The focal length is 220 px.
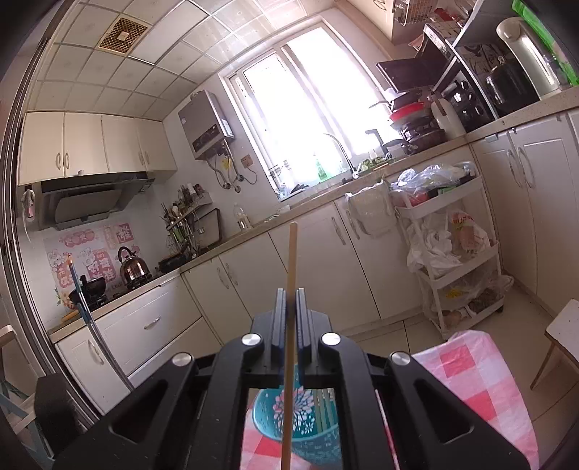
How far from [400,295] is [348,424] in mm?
1115

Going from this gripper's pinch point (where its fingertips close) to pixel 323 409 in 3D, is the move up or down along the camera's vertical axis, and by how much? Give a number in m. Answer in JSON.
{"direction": "down", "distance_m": 0.178}

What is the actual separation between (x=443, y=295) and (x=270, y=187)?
1341 mm

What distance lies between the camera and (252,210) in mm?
1709

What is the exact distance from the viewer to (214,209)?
179.4 cm

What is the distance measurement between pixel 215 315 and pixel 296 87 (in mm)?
1846

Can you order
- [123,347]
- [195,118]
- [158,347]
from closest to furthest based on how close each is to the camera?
1. [123,347]
2. [158,347]
3. [195,118]

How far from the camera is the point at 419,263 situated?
29.45 inches

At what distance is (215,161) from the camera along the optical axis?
1.688 meters

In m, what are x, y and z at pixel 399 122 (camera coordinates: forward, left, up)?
(1.007, -0.605, 0.670)

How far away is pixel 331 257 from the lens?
1.064 meters

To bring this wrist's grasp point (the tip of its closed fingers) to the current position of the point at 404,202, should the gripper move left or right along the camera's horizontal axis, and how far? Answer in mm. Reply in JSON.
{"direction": "right", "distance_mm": 391}

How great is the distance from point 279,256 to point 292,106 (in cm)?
122.0

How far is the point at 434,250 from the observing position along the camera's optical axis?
26.77 inches

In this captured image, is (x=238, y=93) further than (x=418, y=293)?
Yes

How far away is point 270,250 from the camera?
1157 mm

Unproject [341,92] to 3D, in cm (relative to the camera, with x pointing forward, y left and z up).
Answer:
(138.8, -38.1, 114.2)

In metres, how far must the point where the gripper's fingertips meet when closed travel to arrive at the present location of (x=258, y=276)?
1.116

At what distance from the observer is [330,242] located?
1049 mm

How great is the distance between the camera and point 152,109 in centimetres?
154.3

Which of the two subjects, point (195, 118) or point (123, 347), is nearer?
point (123, 347)

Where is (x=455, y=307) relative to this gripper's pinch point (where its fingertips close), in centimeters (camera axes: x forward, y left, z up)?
(57.5, -67.8, -23.4)

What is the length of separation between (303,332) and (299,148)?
5.528ft

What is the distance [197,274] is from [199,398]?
56.36 inches

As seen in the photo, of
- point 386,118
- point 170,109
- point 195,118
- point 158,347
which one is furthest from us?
point 170,109

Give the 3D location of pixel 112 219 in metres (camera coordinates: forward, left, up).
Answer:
(1.451, 1.538, 0.195)

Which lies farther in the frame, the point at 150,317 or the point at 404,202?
the point at 150,317
